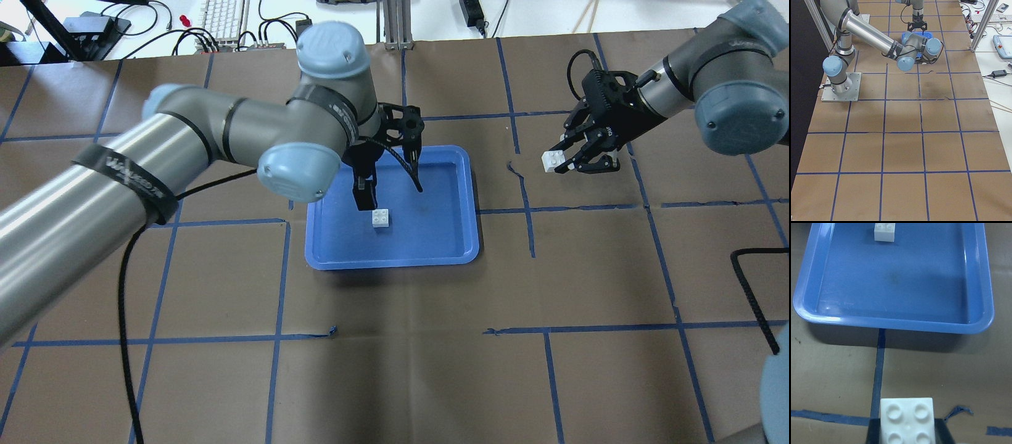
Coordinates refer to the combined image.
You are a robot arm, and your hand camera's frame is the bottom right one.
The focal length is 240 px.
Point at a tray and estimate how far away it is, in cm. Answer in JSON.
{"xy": [893, 321], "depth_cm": 30.0}
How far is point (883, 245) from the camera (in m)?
0.39
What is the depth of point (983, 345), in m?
0.33
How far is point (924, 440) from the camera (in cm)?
14.4
